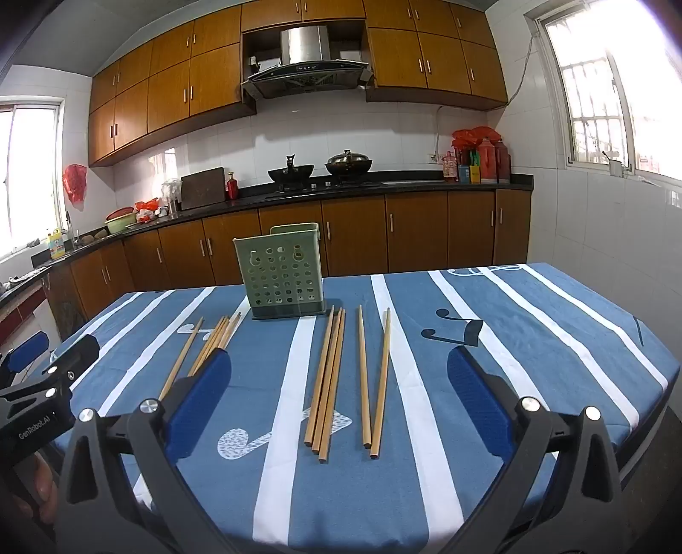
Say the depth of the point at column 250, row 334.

15.4 in

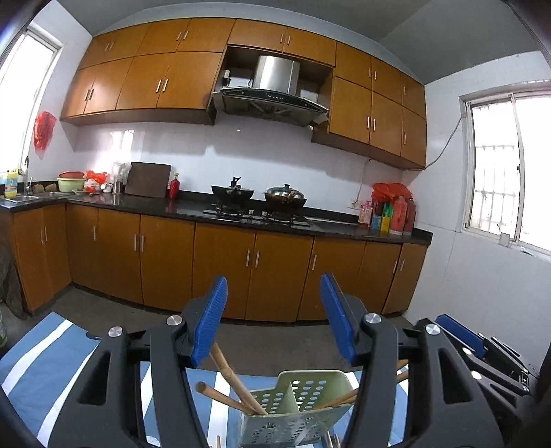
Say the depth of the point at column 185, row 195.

67.0 in

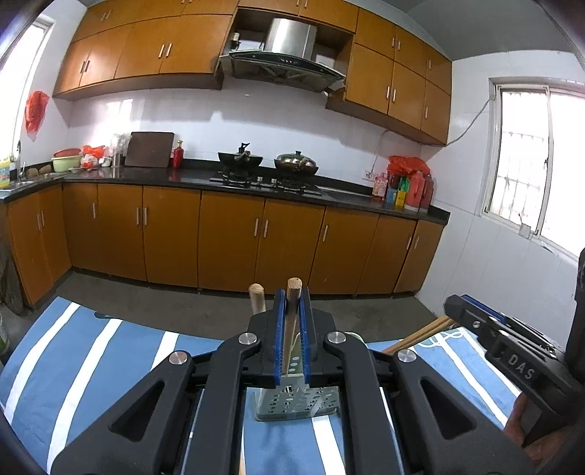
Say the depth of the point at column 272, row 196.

51.3 in

